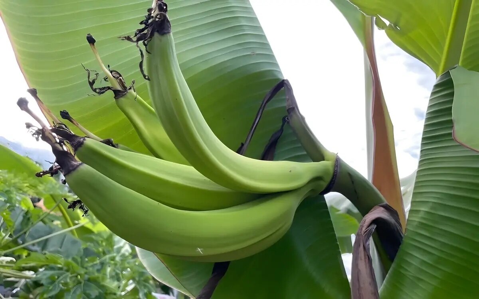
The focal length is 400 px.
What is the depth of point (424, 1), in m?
0.51
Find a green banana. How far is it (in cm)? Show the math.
Location: (185, 224)
Opposite edges: (70, 186), (284, 232)
Apparent size = sqrt((284 - 70)^2 + (232 - 186)^2) = 219 px
True size: about 19.3 cm
Distance from the camera = focal length * true size / apparent size = 400 * 19.3 / 219 = 35.3 cm
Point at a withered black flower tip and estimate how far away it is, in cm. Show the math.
Location: (69, 138)
Opposite edges: (52, 127), (82, 145)
Apparent size = sqrt((82 - 52)^2 + (145 - 127)^2) = 35 px
True size: about 3.1 cm
Distance from the camera = focal length * true size / apparent size = 400 * 3.1 / 35 = 35.4 cm
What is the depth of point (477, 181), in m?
0.43
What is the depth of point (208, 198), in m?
0.43
